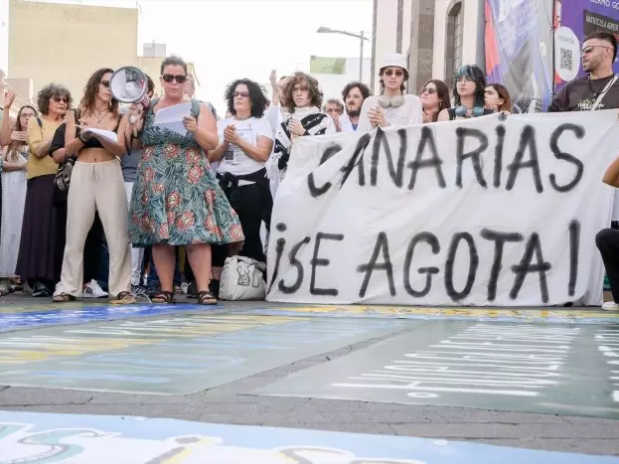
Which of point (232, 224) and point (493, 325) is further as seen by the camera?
point (232, 224)

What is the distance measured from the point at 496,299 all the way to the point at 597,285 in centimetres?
73

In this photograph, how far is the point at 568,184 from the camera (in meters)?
7.79

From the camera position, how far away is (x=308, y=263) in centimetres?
827

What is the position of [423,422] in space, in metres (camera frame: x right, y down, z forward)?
(0.27, 0.45, 2.52)

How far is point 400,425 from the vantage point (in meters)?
2.49

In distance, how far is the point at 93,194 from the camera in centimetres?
778

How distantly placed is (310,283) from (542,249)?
1.77 metres

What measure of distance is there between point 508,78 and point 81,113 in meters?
4.56

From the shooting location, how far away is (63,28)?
5315 centimetres

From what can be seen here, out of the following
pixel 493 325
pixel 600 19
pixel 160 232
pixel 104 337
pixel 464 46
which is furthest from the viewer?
pixel 464 46

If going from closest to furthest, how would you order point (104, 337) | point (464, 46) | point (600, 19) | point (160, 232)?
1. point (104, 337)
2. point (160, 232)
3. point (600, 19)
4. point (464, 46)

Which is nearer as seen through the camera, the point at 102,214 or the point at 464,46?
the point at 102,214

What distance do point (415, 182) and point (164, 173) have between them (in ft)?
6.40

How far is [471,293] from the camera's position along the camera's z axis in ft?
25.4

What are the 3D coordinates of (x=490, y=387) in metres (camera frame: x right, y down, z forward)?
(0.52, 0.45, 3.10)

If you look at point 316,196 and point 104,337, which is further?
point 316,196

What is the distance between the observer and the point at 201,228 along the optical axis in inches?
299

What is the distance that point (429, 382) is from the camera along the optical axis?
322cm

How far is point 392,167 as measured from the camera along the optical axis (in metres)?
8.29

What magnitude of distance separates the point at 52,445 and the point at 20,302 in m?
5.67

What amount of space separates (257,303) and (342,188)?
115 cm

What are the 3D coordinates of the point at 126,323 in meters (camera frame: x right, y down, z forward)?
(-0.97, 0.48, 5.63)
